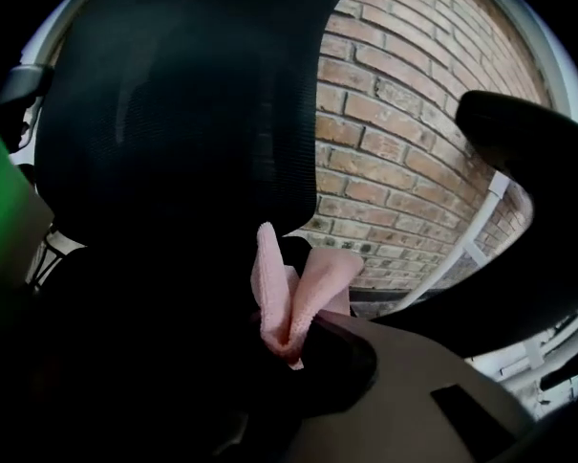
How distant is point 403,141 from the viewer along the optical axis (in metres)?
0.252

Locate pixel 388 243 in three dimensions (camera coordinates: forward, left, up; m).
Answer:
(0.438, -0.343, -0.041)

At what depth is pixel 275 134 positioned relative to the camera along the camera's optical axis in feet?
0.448

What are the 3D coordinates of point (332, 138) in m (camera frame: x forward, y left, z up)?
(0.272, -0.094, 0.201)

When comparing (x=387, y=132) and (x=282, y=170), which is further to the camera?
(x=387, y=132)

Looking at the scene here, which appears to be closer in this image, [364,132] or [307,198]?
[307,198]

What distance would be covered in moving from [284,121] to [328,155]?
0.199 m

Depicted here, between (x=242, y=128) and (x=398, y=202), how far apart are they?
42.2 cm

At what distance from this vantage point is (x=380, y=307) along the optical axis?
0.623 m

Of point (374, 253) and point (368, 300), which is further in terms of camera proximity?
point (368, 300)

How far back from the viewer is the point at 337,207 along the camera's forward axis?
0.372m

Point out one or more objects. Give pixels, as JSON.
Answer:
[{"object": "cloth", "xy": [289, 290]}]

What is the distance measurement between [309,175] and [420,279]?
2.719 feet

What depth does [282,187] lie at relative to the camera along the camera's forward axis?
0.177m

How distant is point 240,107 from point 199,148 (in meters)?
0.065

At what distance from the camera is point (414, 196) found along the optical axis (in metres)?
0.330

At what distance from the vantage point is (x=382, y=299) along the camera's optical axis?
63.7 centimetres

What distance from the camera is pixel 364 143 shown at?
0.891ft
